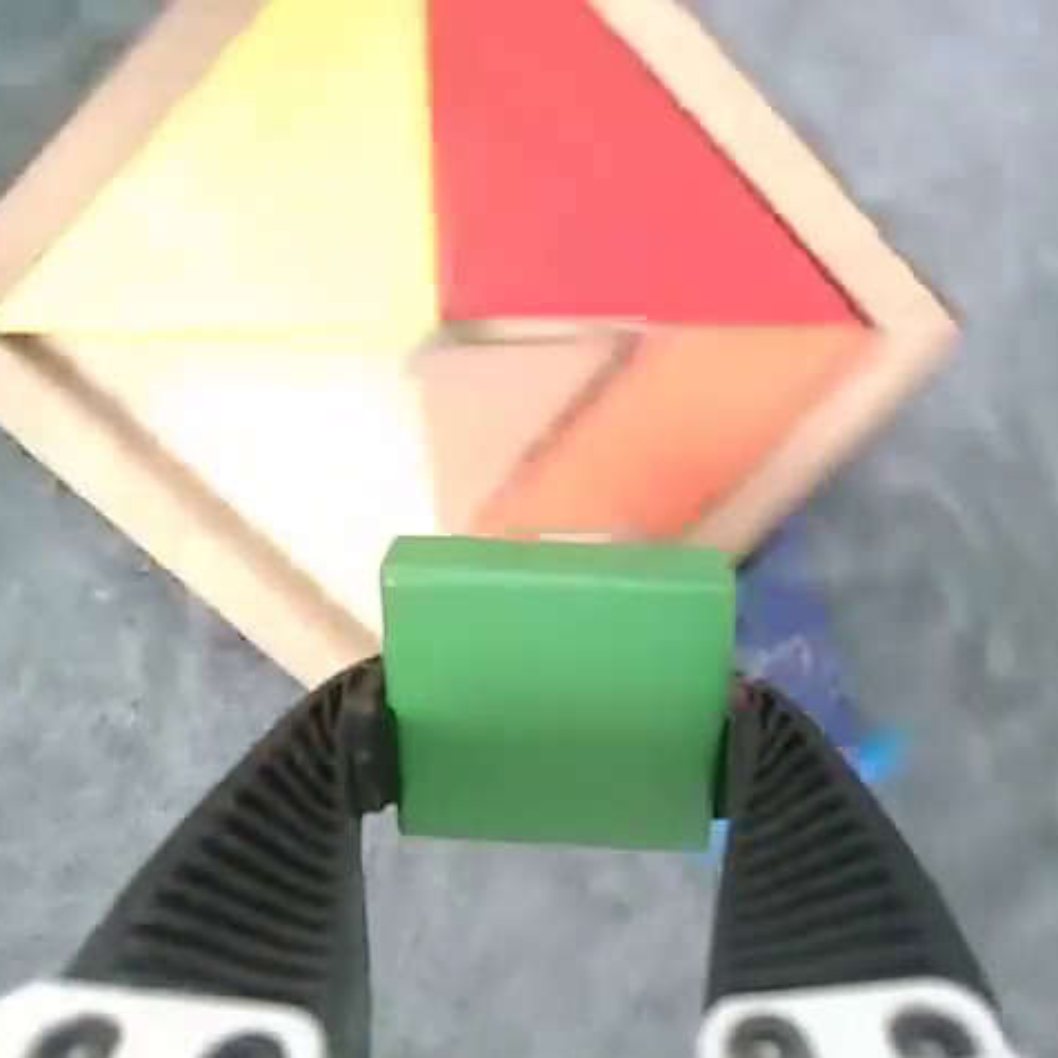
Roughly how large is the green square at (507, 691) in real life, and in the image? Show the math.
Real span ≈ 3.9 cm
Opposite edges: (387, 687), (725, 700)
Apparent span = √((725 - 387)² + (700 - 687)²) = 338 px
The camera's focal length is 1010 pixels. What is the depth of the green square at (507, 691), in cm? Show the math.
Distance = focal length · real span / apparent span = 1010 · 3.9 / 338 = 11.7 cm
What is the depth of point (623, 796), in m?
0.119
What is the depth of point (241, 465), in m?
0.170
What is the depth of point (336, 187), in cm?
15.7
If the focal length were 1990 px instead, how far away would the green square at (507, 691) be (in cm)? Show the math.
Distance = focal length · real span / apparent span = 1990 · 3.9 / 338 = 23.0 cm
